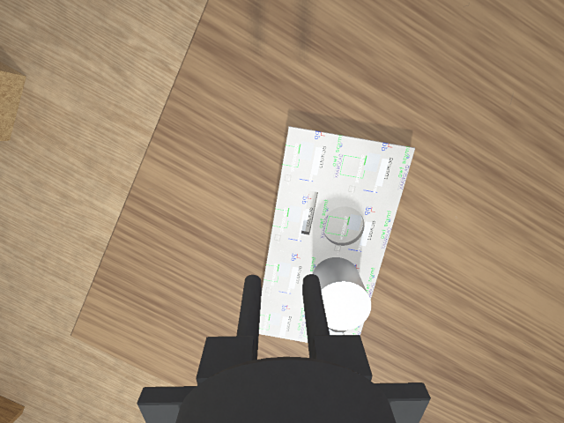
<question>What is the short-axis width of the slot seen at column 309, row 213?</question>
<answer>0.8cm</answer>
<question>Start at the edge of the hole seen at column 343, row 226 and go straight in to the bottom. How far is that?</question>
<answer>0.7cm</answer>
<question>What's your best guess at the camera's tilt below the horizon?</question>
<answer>74°</answer>
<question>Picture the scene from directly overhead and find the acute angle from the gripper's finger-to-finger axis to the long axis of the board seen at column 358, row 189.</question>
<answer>81°</answer>
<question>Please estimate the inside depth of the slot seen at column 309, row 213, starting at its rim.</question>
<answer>0.8cm</answer>
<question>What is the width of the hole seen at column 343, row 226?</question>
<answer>3.6cm</answer>
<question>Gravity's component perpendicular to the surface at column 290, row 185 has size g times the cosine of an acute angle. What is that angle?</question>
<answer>0°</answer>
